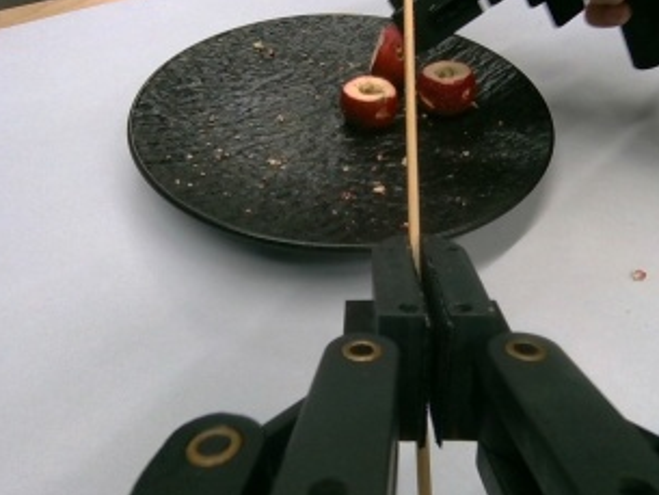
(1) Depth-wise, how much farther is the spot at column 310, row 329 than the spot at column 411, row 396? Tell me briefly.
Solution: The spot at column 310, row 329 sits 9.9 centimetres further back.
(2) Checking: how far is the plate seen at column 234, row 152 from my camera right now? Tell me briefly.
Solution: Estimated at 22.8 centimetres.
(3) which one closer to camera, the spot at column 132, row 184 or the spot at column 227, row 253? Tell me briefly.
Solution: The spot at column 227, row 253, by the look of it.
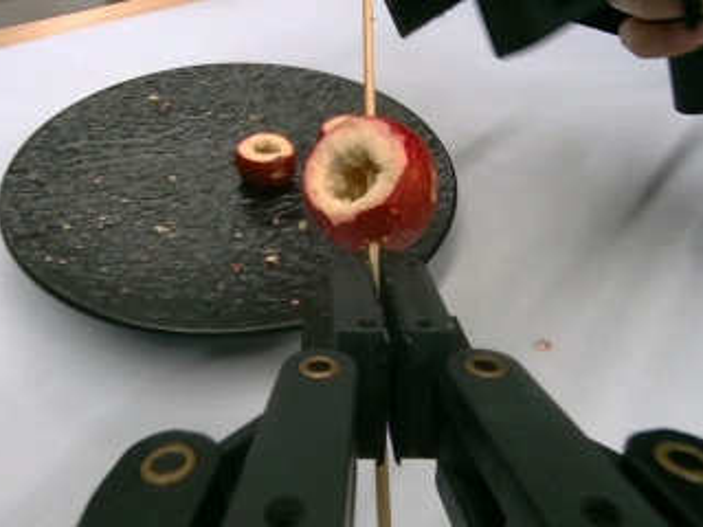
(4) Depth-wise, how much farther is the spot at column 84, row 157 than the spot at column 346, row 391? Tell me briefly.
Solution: The spot at column 84, row 157 sits 16.4 centimetres further back.
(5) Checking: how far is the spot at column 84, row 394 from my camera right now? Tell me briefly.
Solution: Estimated at 16.3 centimetres.
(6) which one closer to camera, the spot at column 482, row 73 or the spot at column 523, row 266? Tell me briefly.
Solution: The spot at column 523, row 266, by the look of it.
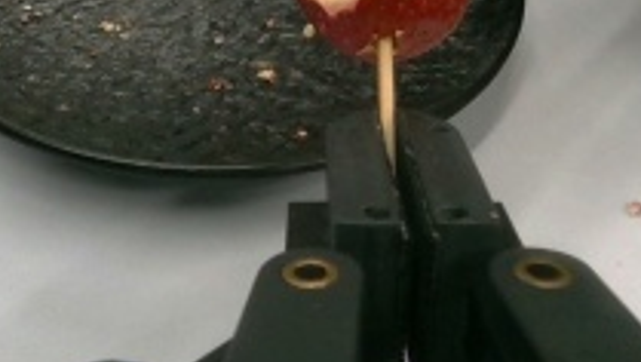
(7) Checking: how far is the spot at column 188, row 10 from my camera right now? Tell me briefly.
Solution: Estimated at 21.6 centimetres.
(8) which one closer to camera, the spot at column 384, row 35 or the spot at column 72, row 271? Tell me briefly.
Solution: The spot at column 384, row 35, by the look of it.
